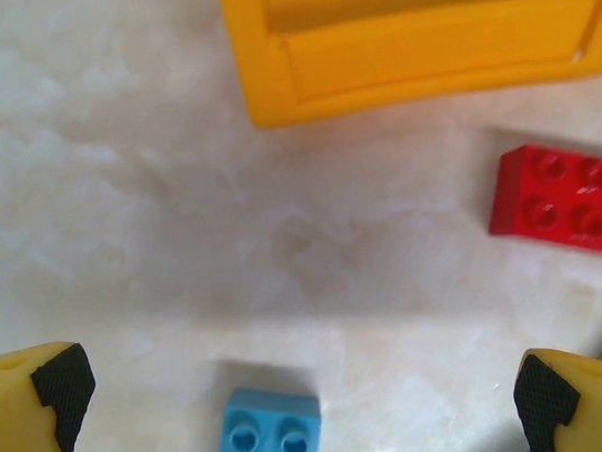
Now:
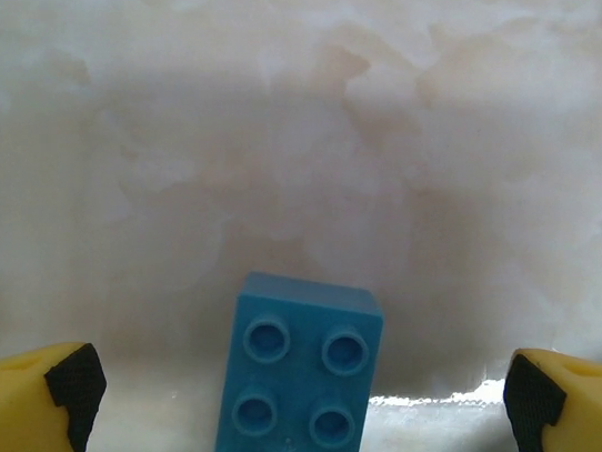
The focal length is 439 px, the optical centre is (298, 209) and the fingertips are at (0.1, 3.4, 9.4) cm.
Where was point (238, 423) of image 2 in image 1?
out of view
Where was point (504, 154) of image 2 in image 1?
[404, 298]
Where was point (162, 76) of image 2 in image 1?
[174, 255]
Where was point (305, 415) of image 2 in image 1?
out of view
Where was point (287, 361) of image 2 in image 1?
[258, 451]
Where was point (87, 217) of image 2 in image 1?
[121, 352]
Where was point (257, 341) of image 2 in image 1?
[238, 438]
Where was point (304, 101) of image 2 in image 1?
[268, 268]
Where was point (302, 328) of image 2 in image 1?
[268, 427]
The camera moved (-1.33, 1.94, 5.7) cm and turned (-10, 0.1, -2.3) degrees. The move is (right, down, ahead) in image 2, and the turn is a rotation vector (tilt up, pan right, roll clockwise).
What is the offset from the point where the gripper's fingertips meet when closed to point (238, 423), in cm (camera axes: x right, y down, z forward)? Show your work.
In image 1: out of view, so can't triangulate
Depth by eye ≈ 9.2 cm
Right of the camera = (x − centre x) × depth / focal length = (238 − 298) × 9.2 / 439 = -1.3 cm
Down from the camera = (y − centre y) × depth / focal length = (423 − 209) × 9.2 / 439 = 4.5 cm
From the fingertips = (right, down, depth) − fingertips = (-1.3, 4.5, 9.2) − (0.1, 3.4, 9.4) = (-1.4, 1.1, -0.2) cm
Would the fingertips close on that exact spot? yes
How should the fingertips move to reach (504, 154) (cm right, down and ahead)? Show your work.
In image 1: (404, 298)
Lens distortion: small
Without the rotation = (404, 298) rotated by (10, -0.1, 2.3) degrees = (399, 224)
Disparity in x = 399 − 504 = -105 px
Pixels from centre = 399 − 298 = 101 px
Depth = (focal length × move right − pixels from centre × move ahead) / disparity = (439 × (-1.33) − 101 × 5.7) / (-105) = (-583.87 − 575.7) / (-105) = -1159.57 / (-105) = 11.0 cm
Right of the camera = (x − centre x) × depth / focal length = (504 − 298) × 11.0 / 439 = 5.2 cm
Down from the camera = (y − centre y) × depth / focal length = (154 − 209) × 11.0 / 439 = -1.4 cm
From the fingertips = (right, down, depth) − fingertips = (5.2, -1.4, 11.0) − (0.1, 3.4, 9.4) = (5.1, -4.8, 1.6) cm
Would the fingertips close on that exact spot? no
